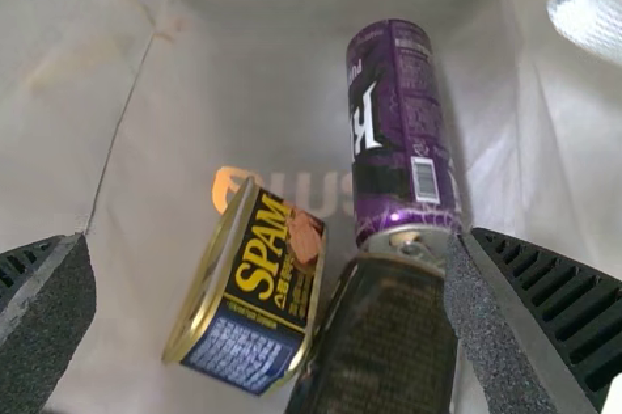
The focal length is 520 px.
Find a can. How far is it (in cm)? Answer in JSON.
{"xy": [242, 330], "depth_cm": 21.4}
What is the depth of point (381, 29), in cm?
32.2
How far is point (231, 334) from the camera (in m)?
0.214
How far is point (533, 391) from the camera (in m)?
0.071
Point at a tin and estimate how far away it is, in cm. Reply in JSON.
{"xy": [402, 167], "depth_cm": 26.2}
